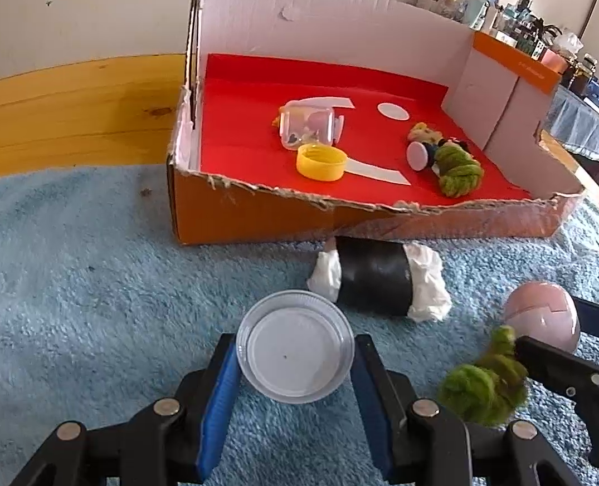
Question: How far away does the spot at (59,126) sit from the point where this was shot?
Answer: Roughly 22.4 cm.

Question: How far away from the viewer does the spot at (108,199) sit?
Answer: Roughly 17.0 cm.

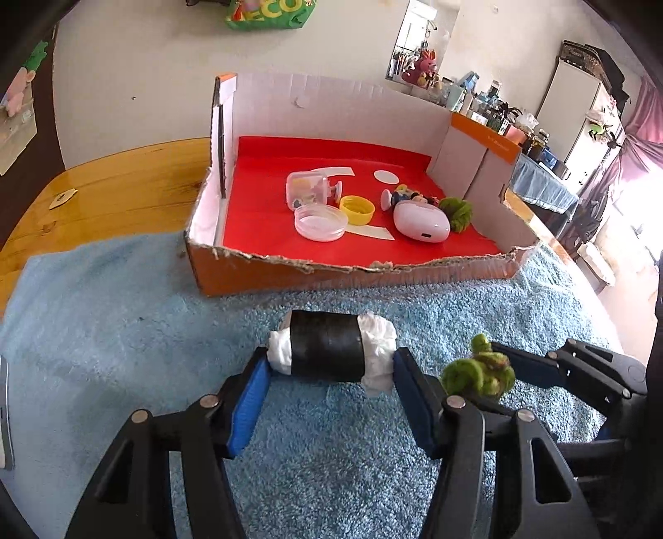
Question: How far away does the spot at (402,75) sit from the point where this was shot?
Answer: Roughly 99.2 cm.

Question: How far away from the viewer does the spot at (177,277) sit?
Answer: Roughly 14.8 cm.

